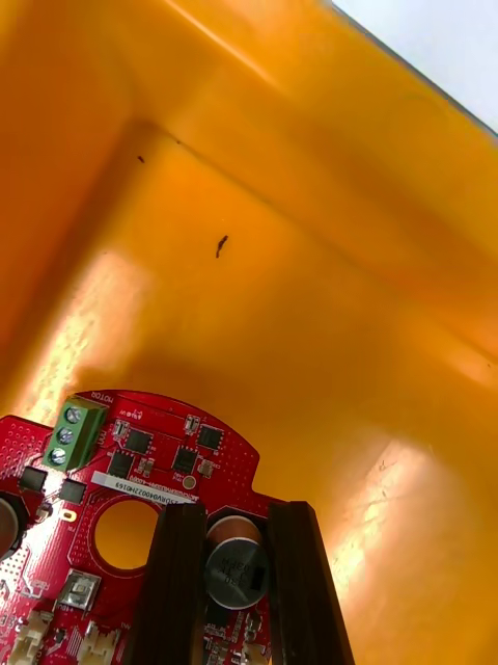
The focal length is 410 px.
board position in the image = (x=134, y=467)
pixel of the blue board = no blue board visible
the spot at (x=440, y=439) camera distance (mm) = 154
